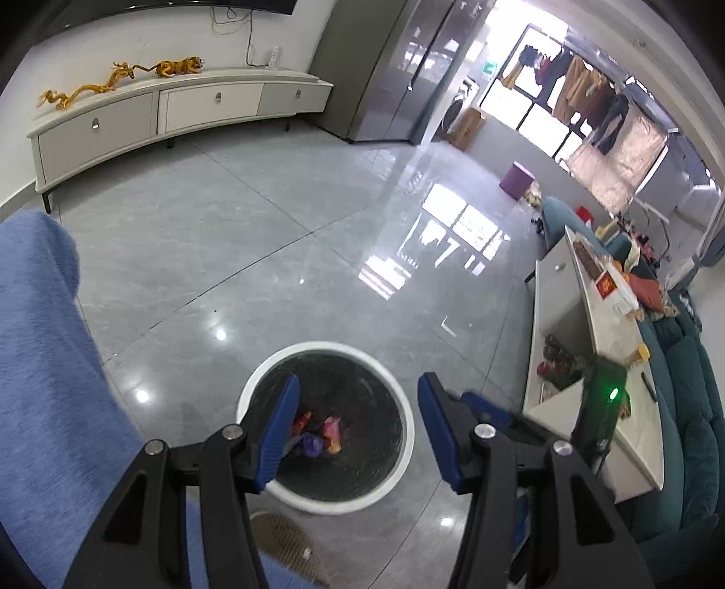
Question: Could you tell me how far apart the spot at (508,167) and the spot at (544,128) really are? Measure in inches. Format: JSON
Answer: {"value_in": 32.8}

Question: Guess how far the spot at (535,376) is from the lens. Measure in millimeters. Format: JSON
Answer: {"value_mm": 760}

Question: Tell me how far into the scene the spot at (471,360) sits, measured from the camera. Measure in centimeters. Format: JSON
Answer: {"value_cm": 89.4}

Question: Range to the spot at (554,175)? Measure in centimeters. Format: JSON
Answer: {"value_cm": 271.5}

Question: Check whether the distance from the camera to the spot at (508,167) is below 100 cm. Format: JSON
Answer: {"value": false}

